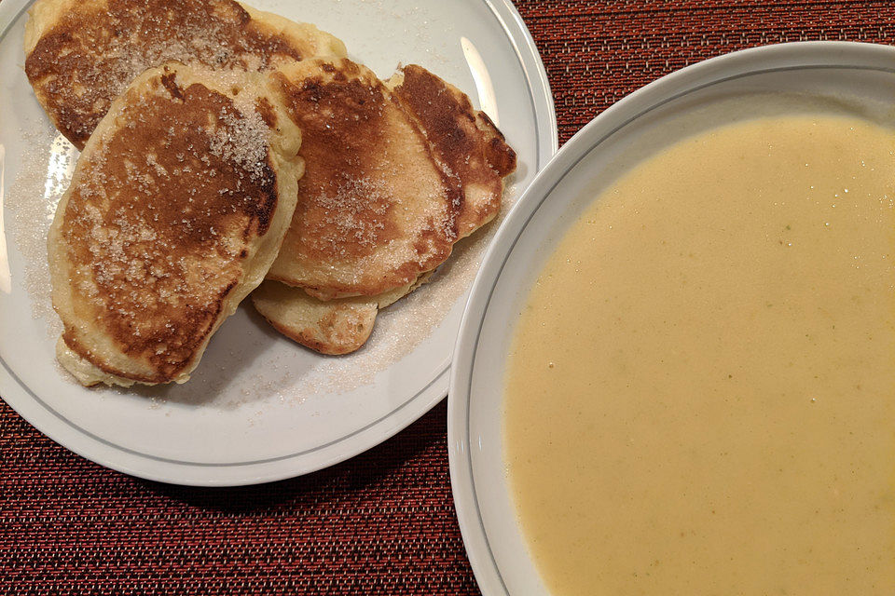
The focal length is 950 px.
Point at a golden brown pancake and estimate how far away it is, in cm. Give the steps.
Location: (169, 223)
Endpoints: (93, 382), (241, 72)
Size in the image = √((241 - 93)² + (382 - 72)²) = 344 px
True size ≈ 11.5 cm
Distance = focal length × true size / size in the image = 950 × 11.5 / 344 = 31.8 cm
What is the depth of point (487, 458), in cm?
27.6
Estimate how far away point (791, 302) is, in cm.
26.9
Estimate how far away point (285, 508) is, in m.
0.344
